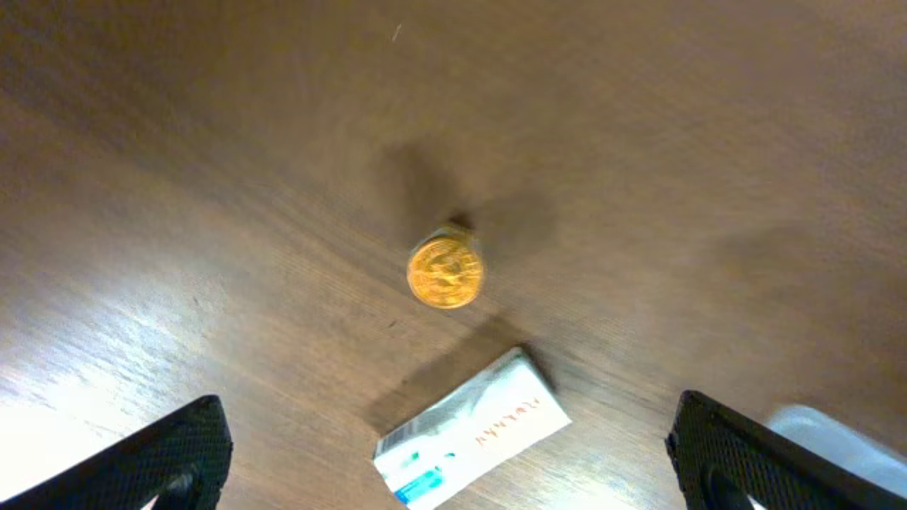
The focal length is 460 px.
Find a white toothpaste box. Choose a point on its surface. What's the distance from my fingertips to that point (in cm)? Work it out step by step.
Where the fingertips would meet: pixel (450, 418), depth ≈ 9.5 cm
White toothpaste box: pixel (499, 412), depth ≈ 28.3 cm
Ahead = object depth - fingertip depth = 28.3 - 9.5 = 18.8 cm
Right of the fingertips ≈ 2.8 cm
Down from the fingertips ≈ 6.3 cm
Straight-line distance = √(ahead² + right² + down²) = √(18.8² + 2.8² + 6.3²) = 20.0 cm
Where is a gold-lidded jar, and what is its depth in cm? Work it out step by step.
Position in the image: (445, 268)
Opposite edges: (434, 233), (456, 308)
Apparent span = √((456 - 434)² + (308 - 233)²) = 78 px
True span ≈ 4.2 cm
Distance = focal length · true span / apparent span = 460 · 4.2 / 78 = 24.8 cm
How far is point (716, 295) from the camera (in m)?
0.295
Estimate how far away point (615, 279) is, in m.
0.296
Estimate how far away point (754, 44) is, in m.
0.265
